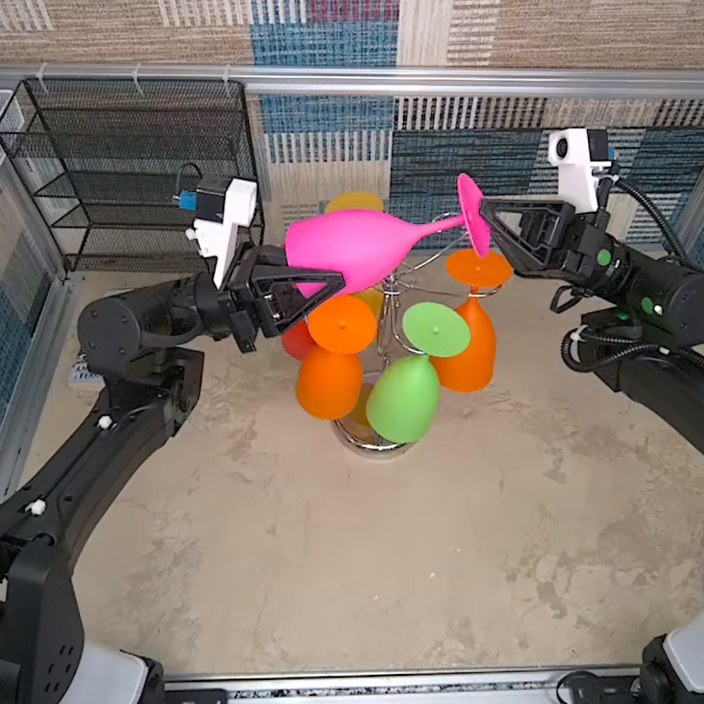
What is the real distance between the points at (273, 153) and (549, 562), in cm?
76.5
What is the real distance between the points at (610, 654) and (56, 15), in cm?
111.5
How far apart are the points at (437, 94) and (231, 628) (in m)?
0.829
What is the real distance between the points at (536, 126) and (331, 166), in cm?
35.2
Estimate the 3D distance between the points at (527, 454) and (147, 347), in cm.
64.0
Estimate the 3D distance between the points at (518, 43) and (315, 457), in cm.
68.5
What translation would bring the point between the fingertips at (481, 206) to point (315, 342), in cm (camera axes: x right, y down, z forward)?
-15.5, 12.7, 8.9
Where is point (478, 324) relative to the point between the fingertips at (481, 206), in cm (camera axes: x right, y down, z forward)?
3.9, 11.0, 20.1
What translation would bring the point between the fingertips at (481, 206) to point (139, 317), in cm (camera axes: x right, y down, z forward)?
-29.2, 10.1, -6.5
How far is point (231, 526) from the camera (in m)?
0.909
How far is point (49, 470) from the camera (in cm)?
50.0
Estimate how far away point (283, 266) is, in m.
0.584
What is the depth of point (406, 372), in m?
0.750
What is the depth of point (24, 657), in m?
0.423
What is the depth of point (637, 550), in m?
0.880
